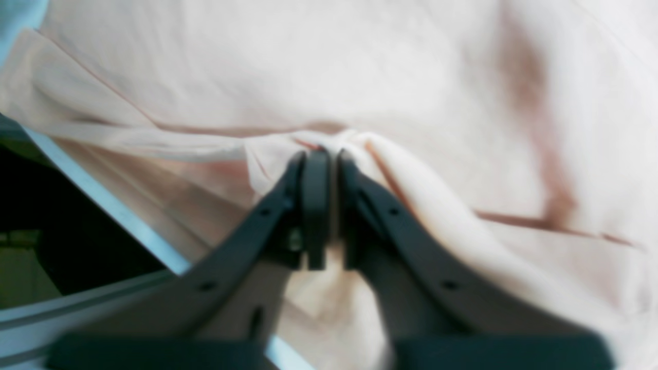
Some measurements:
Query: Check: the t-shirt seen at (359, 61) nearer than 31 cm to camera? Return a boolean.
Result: True
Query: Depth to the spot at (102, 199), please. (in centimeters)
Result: 25.7 cm from the camera.
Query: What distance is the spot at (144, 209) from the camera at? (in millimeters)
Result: The camera is 242 mm from the spot at (144, 209).
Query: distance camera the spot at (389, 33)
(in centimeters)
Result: 19.0 cm or so.
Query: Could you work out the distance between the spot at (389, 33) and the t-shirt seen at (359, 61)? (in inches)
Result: Roughly 1.1 in.
